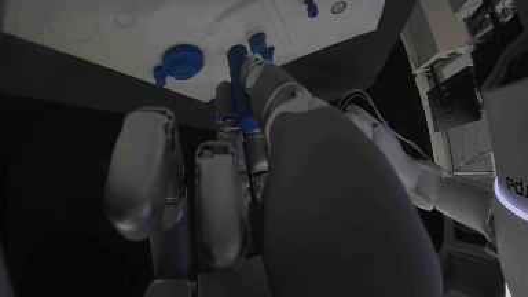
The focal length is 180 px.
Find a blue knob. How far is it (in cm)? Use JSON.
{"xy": [179, 63], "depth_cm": 21.3}
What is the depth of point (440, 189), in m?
0.414
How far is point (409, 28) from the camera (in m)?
1.156
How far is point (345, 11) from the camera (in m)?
0.237
